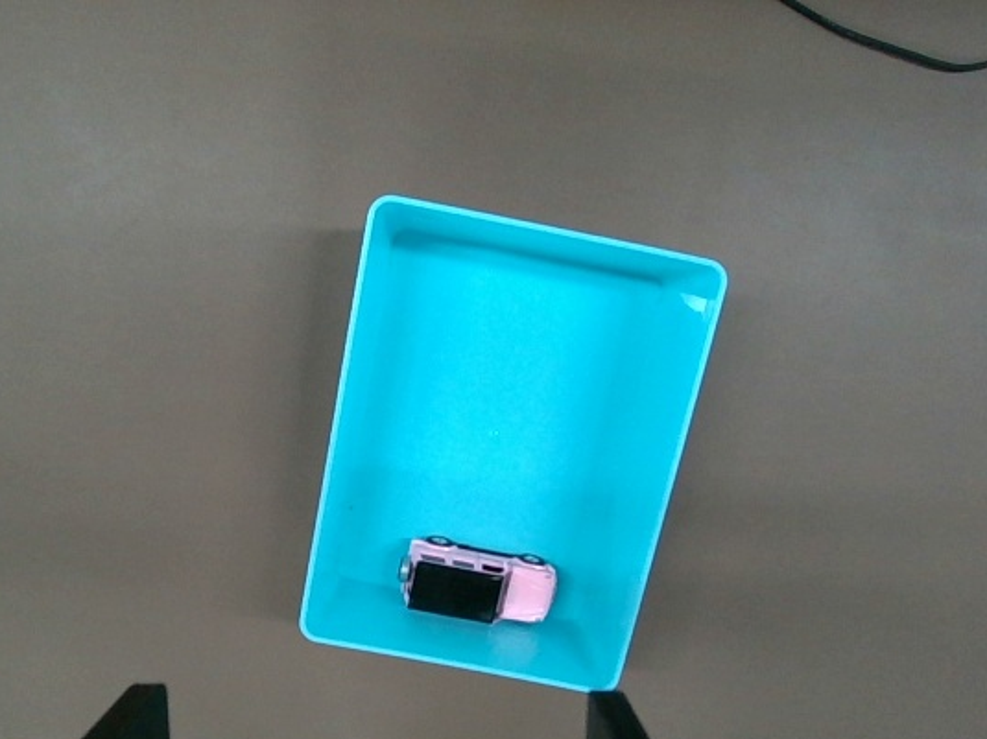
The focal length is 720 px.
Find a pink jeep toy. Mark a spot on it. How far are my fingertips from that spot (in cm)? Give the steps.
Where the fingertips would meet: at (383, 704), depth ~ 16.4 cm
Pink jeep toy: at (452, 579), depth ~ 56.6 cm
Ahead = object depth - fingertip depth = 56.6 - 16.4 = 40.2 cm
Right of the fingertips ~ 2.8 cm
Down from the fingertips ~ 4.7 cm
Total distance = sqrt(ahead**2 + right**2 + down**2) = sqrt(40.2**2 + 2.8**2 + 4.7**2) = 40.6 cm
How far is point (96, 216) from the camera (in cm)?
56.6
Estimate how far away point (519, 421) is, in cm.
59.0
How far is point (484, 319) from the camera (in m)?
0.574
